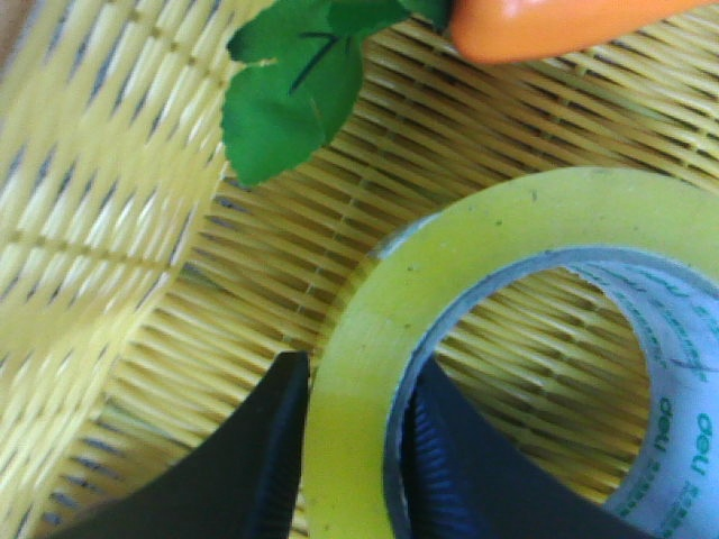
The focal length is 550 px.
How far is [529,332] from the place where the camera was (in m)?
0.157

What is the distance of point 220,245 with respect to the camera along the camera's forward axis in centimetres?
14.9

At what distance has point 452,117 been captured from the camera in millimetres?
153

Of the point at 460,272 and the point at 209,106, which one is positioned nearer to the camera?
the point at 460,272

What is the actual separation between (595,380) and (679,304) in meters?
0.051

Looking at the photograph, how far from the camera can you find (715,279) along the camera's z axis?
0.312ft

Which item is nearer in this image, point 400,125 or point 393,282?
point 393,282

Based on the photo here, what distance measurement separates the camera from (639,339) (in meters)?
0.149

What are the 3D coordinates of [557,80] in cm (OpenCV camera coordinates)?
(5.6, -4.9, 15.5)

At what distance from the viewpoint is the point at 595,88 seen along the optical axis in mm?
156

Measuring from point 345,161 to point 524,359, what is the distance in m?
0.075

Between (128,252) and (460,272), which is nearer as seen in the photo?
(460,272)

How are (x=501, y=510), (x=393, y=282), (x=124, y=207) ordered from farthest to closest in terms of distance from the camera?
1. (x=124, y=207)
2. (x=393, y=282)
3. (x=501, y=510)

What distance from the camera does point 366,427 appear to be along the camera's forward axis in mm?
93

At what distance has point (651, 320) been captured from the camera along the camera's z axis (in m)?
0.134

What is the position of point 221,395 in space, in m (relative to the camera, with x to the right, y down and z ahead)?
(-0.036, 0.038, 0.151)

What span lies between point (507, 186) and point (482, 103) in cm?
7.1

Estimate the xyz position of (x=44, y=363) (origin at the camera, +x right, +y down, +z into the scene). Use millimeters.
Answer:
(-67, 23, 119)

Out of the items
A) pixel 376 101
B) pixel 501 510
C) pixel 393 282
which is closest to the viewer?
pixel 501 510

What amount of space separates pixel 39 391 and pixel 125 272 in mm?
31

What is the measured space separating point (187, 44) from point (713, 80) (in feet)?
0.472

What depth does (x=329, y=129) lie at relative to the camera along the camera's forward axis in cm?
14.2
